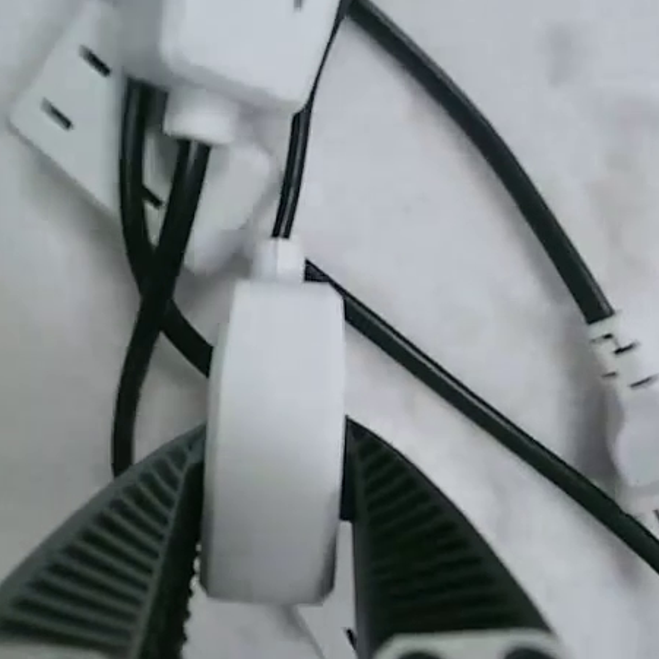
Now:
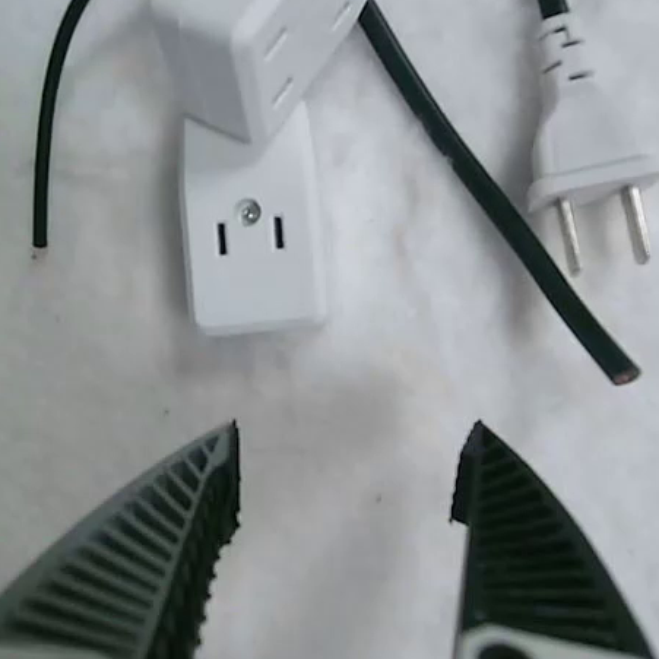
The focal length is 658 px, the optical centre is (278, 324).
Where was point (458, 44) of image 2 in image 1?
[502, 350]
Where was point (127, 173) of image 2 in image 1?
hidden
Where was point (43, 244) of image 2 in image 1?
hidden
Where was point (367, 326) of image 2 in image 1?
hidden
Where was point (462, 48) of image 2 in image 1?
[507, 353]
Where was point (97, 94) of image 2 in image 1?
hidden
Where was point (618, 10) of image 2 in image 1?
[657, 289]
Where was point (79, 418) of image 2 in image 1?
out of view
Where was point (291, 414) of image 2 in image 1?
out of view
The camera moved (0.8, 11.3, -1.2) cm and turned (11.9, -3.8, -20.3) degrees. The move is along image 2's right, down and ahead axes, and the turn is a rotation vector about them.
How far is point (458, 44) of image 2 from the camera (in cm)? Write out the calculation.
In image 1: (502, 350)
Lens distortion: small
Without the rotation = (502, 350) rotated by (-11.9, 3.8, 20.3) degrees = (512, 581)
Shift in y = 581 - 44 = 537 px
Pixels from centre = 581 - 324 = 257 px
Depth = (focal length * move down - pixels from centre * move ahead) / shift = (658 * 11.3 - 257 * (-1.2)) / 537 = (7435.4 - (-308.4)) / 537 = 7743.8 / 537 = 14.4 cm
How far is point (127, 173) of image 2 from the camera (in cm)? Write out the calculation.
In image 1: hidden, so can't triangulate
Estimated depth ~ 16.5 cm
